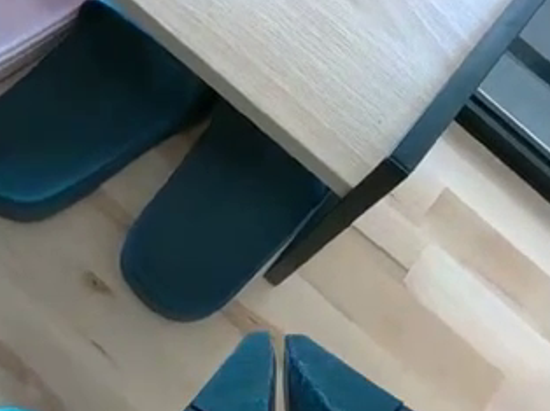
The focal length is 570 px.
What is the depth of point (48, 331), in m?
0.334
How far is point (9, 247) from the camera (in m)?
0.342
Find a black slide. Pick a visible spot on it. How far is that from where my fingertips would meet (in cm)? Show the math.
Where the fingertips would meet: pixel (290, 356), depth: about 10.9 cm
Black slide: pixel (109, 95), depth: about 35.0 cm
Forward = object depth - fingertip depth = 35.0 - 10.9 = 24.1 cm
Right of the fingertips: about -8.8 cm
Down from the fingertips: about -12.0 cm
Distance = sqrt(forward^2 + right^2 + down^2) = sqrt(24.1^2 + (-8.8)^2 + (-12.0)^2) = 28.3 cm
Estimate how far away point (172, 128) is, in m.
0.357
